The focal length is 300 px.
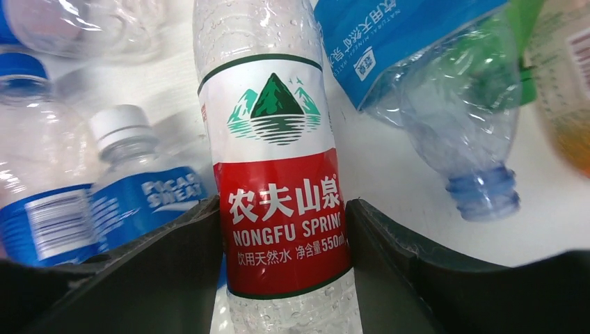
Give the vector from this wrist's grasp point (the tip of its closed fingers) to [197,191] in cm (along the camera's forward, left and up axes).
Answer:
(1.4, 4.9, 0.5)

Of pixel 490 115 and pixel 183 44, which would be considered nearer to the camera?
pixel 490 115

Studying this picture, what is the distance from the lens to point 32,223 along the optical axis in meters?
0.155

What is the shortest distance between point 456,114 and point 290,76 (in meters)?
0.093

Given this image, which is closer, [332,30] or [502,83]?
[502,83]

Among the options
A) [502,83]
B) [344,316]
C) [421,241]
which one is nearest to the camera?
[421,241]

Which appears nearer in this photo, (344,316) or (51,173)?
(344,316)

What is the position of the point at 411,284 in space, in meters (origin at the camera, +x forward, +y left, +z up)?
(0.062, -0.024, -0.024)

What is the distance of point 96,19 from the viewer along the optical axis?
193mm

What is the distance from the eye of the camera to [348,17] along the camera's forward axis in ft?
0.533

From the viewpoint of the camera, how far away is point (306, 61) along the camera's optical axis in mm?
121

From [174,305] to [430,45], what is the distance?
0.145 meters

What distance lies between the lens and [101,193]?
149 millimetres

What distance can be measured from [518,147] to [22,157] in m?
0.310

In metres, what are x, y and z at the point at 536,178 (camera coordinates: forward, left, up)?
(0.176, -0.144, -0.007)

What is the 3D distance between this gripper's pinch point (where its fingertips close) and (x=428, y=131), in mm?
86

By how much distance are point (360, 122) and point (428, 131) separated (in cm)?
4.3

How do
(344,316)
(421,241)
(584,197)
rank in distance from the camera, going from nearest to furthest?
(421,241)
(344,316)
(584,197)

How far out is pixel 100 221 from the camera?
148 millimetres

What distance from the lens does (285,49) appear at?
118 mm

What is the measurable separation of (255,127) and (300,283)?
0.192ft

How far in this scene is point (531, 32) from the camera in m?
0.154

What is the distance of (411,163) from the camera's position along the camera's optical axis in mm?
187

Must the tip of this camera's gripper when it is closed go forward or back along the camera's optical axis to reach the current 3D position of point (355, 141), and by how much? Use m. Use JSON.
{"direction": "forward", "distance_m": 0.043}

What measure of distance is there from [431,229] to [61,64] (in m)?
0.271

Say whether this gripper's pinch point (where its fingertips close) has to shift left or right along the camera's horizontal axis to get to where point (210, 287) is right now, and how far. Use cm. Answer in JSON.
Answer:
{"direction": "left", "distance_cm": 2.5}

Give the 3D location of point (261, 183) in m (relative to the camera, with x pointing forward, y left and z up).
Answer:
(0.110, 0.011, -0.006)
